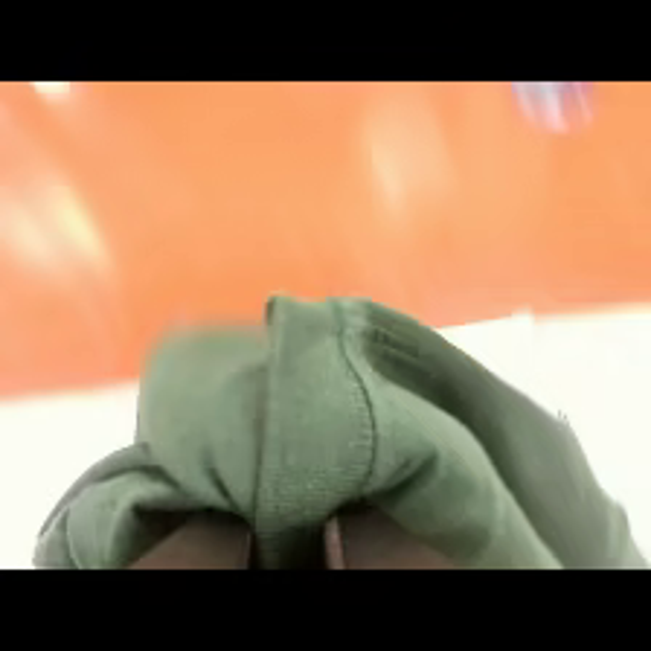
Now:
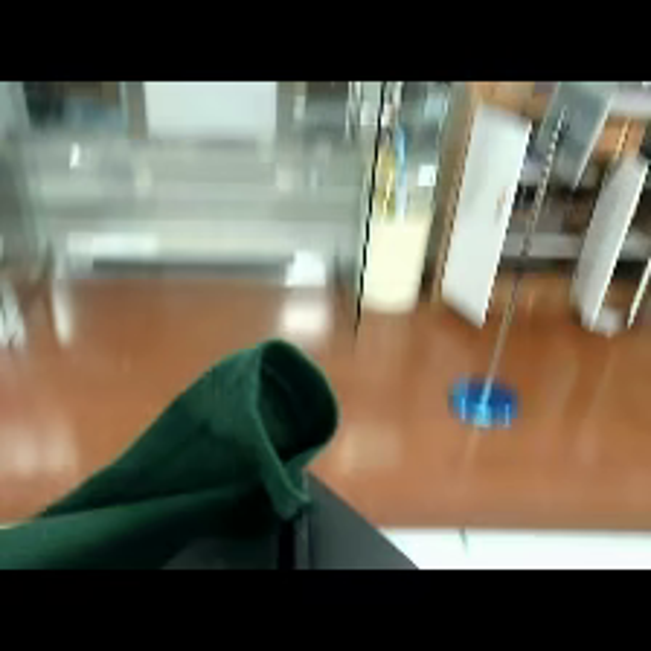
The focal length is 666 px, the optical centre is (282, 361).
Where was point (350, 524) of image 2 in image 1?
on the gripper
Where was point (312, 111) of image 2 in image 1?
out of view
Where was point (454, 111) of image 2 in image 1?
out of view
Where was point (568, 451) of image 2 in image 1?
out of view
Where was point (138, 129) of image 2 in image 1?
out of view
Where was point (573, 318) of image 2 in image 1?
out of view
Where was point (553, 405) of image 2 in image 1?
out of view
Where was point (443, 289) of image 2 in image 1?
out of view
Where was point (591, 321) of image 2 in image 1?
out of view
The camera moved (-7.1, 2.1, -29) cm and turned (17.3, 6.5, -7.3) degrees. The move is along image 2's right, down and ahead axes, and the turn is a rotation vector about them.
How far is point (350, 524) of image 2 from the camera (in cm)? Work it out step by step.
Match in image 1: it moves with the camera, so can't triangulate
Depth by eye ~ 15.3 cm
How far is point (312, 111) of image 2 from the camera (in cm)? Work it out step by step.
Match in image 1: out of view, so can't triangulate
Depth by eye ~ 123.5 cm
